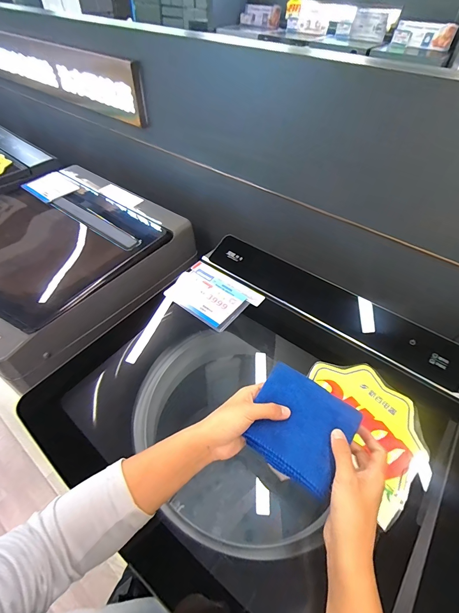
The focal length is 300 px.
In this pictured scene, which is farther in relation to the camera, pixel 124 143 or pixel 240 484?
pixel 124 143

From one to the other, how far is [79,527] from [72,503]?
2.7 cm

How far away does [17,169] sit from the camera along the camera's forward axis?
3.545 feet

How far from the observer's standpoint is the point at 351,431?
37.1cm

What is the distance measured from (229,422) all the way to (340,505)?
146 millimetres

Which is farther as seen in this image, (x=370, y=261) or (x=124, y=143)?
(x=124, y=143)

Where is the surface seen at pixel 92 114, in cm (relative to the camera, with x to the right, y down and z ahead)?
(-54.0, -75.7, 118.5)

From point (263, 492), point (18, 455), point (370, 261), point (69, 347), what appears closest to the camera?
point (69, 347)

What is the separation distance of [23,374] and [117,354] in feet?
0.772

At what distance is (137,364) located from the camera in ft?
2.029

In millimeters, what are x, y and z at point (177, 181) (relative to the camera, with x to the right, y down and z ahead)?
(-213, -517, 1239)

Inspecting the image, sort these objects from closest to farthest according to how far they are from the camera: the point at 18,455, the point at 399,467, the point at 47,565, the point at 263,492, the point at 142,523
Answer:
the point at 47,565, the point at 142,523, the point at 399,467, the point at 263,492, the point at 18,455

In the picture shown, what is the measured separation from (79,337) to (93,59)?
75.2 cm

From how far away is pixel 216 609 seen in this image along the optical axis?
57.9 cm

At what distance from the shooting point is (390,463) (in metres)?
0.425

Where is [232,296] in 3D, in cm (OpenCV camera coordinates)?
(0.7, -2.1, 63.0)

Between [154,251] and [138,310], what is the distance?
22.1cm

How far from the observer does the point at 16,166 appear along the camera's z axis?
3.562 ft

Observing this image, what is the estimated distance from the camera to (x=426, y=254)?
0.880 meters

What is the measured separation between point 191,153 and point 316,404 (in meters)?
0.933

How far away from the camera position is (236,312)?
2.001 ft

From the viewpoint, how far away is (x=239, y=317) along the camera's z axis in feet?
1.990

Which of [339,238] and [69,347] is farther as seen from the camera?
[339,238]
